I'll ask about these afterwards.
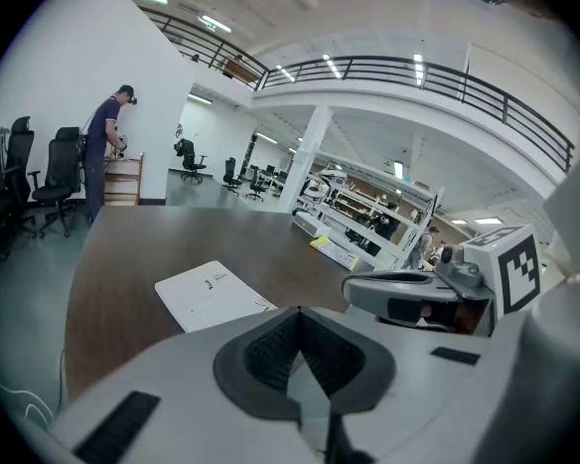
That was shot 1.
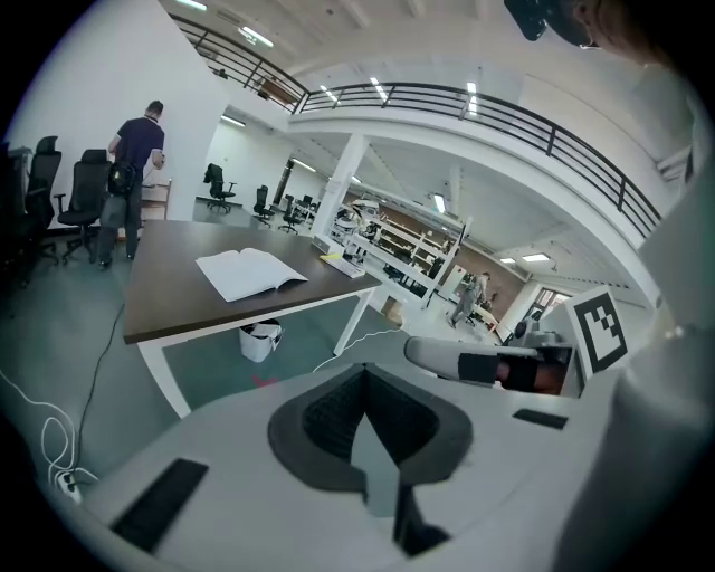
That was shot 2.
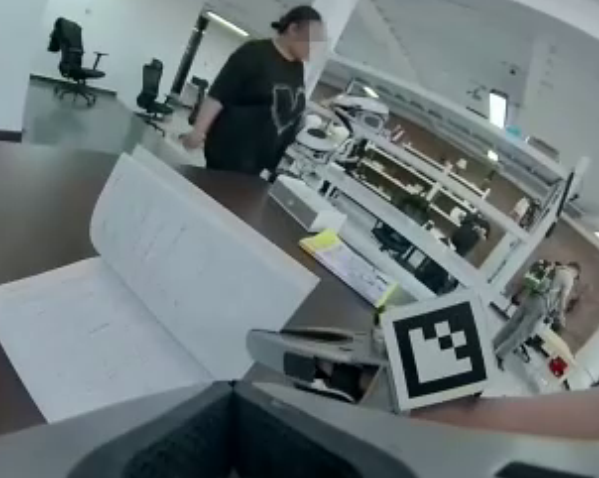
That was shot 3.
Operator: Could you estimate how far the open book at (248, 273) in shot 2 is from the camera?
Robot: 0.56 m.
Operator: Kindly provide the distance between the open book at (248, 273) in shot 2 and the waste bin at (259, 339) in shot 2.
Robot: 0.59 m.
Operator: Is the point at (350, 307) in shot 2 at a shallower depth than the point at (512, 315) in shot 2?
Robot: Yes.
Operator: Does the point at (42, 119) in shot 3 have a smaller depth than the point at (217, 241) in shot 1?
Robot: No.
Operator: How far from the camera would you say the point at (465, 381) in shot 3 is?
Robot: 0.18 m.
